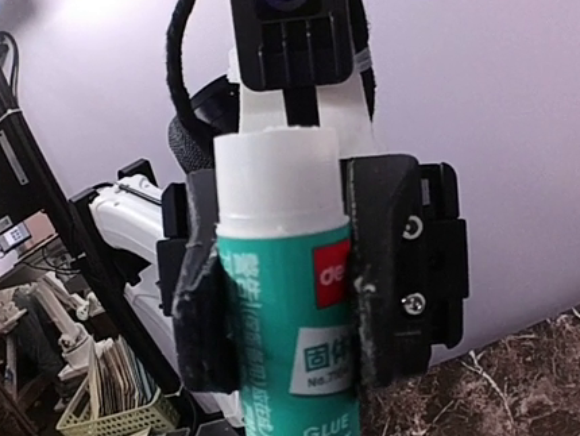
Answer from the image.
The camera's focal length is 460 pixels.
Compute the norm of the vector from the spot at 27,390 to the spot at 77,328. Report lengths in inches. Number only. 100.3
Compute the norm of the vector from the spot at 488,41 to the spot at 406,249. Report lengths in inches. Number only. 19.9
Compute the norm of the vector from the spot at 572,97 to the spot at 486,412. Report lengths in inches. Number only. 16.6
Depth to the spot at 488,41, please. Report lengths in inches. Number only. 20.5
